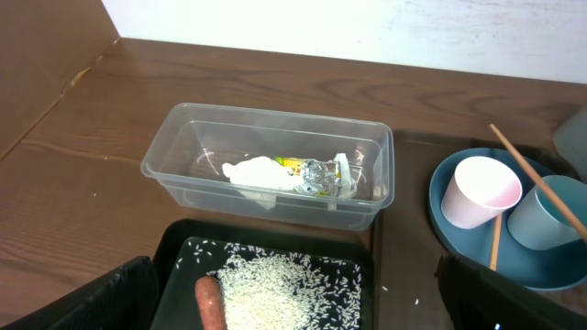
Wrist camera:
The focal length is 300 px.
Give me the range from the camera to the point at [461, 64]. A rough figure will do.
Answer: ~61 cm
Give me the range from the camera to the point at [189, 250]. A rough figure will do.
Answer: ~41 cm
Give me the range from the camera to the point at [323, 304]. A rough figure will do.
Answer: ~36 cm
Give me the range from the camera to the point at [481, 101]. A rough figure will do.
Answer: ~57 cm
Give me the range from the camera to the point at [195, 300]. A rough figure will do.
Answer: ~37 cm
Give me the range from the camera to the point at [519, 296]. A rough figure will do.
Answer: ~7 cm
